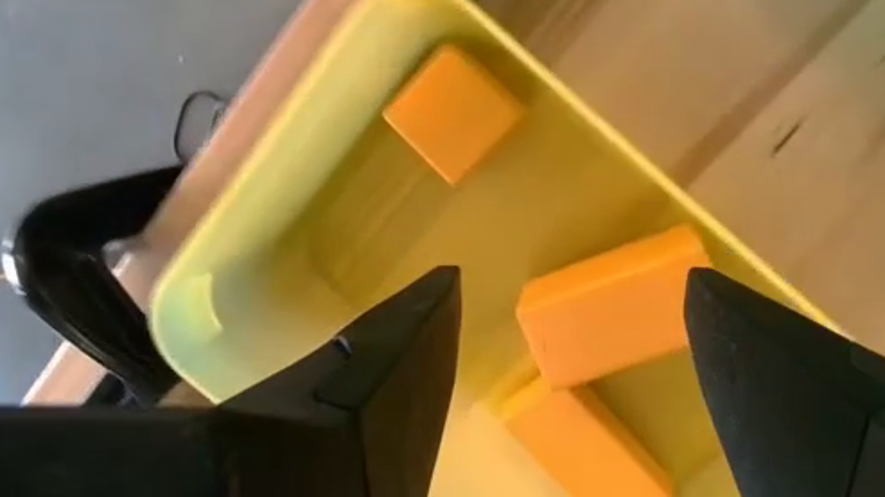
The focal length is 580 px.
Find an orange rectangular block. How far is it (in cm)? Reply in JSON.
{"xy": [571, 433], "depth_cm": 19.7}
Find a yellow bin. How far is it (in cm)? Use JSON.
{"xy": [336, 217], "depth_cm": 21.2}
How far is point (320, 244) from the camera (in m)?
0.215
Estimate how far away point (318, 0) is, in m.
0.197
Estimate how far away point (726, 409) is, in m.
0.091
